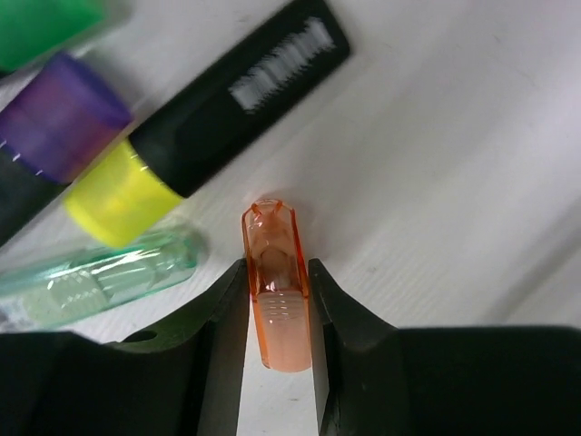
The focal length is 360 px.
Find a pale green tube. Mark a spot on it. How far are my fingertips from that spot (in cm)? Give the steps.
Where the fingertips would meet: pixel (279, 267), depth ≈ 14.9 cm
Pale green tube: pixel (49, 294), depth ≈ 13.1 cm
Forward = object depth − fingertip depth = 13.1 − 14.9 = -1.8 cm
Right of the fingertips ≈ -8.5 cm
Down from the fingertips ≈ 0.8 cm
Distance = √(forward² + right² + down²) = √((-1.8)² + (-8.5)² + 0.8²) = 8.7 cm
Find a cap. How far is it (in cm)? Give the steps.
Pixel: (67, 115)
Opposite edges: (21, 159), (101, 80)
Apparent size = √((101 − 21)² + (159 − 80)²) = 112 px
True size ≈ 3.4 cm
Depth = focal length × true size / apparent size = 360 × 3.4 / 112 = 10.9 cm
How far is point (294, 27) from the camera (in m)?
0.103
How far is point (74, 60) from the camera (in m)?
0.103
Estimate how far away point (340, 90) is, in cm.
12.3
